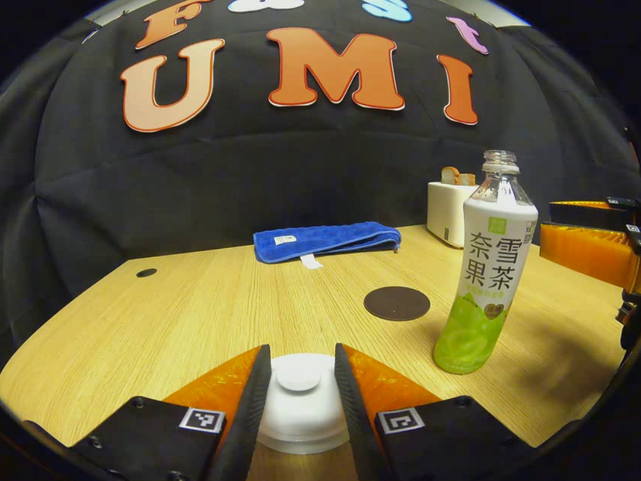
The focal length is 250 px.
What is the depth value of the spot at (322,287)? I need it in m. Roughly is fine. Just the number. 0.41
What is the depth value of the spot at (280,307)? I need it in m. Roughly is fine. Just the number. 0.35
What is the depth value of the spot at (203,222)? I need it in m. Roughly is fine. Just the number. 0.59
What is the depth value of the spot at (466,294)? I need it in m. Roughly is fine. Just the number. 0.16
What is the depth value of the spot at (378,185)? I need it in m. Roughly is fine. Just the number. 0.64
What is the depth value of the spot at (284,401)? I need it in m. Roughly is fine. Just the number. 0.10
